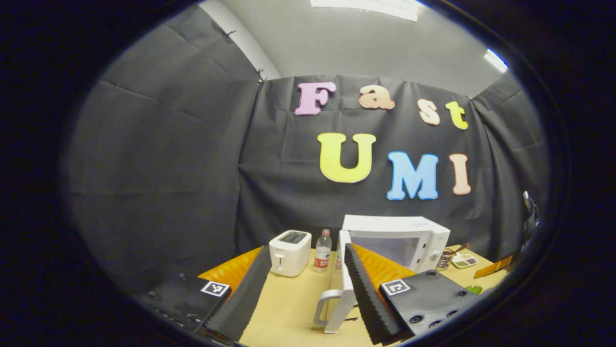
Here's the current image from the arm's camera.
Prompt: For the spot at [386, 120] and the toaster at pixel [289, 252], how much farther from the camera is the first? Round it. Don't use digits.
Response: forty centimetres

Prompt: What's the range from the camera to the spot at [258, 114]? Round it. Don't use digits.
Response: one hundred five centimetres

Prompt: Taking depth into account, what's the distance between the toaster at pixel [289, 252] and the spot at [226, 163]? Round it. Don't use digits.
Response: sixty-five centimetres

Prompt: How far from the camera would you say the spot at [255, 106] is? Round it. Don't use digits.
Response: one hundred seven centimetres

